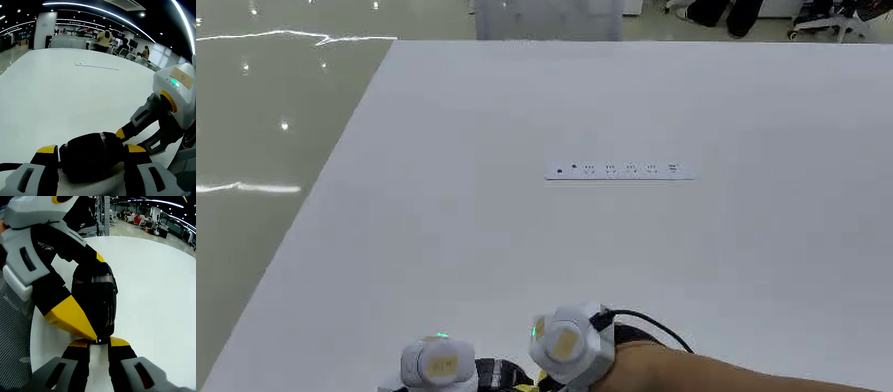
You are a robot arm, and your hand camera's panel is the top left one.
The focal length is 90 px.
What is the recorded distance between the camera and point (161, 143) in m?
0.092

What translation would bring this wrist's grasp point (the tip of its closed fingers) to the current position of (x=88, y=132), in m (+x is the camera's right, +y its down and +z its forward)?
(-0.021, 0.007, 0.064)

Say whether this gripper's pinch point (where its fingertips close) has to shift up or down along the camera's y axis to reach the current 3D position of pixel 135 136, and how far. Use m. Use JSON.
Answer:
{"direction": "down", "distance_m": 0.033}

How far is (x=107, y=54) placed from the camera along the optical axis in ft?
3.510

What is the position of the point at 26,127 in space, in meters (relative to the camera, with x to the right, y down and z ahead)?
(-0.156, 0.060, 0.132)

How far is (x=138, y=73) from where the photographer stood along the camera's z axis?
72.8cm

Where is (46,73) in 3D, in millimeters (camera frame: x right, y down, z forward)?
(-214, -106, 311)

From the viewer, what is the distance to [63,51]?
26.22 inches

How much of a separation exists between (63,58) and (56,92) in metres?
0.380

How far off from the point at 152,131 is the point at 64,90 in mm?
314

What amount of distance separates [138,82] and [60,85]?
0.453 metres

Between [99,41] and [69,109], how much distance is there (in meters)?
3.146

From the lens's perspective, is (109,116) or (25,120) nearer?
(25,120)

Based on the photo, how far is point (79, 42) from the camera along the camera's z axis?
37.61 inches

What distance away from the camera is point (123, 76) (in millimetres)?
501

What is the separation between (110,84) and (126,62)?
2.642ft

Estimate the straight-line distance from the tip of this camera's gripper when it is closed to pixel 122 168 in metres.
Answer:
0.088

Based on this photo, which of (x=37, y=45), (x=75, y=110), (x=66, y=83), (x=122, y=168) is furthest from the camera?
(x=37, y=45)

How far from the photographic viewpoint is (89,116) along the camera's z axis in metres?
0.208

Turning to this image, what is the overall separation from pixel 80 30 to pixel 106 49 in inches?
158.65

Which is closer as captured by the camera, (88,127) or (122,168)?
(122,168)

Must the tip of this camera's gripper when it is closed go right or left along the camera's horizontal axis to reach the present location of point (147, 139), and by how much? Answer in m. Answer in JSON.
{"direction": "right", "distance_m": 0.083}

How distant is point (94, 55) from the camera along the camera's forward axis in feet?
2.473

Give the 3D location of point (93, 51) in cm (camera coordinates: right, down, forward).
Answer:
(-4.9, -56.3, 94.6)

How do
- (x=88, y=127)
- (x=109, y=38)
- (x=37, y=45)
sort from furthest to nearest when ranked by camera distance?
(x=37, y=45)
(x=109, y=38)
(x=88, y=127)

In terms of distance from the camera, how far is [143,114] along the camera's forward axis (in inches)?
5.57
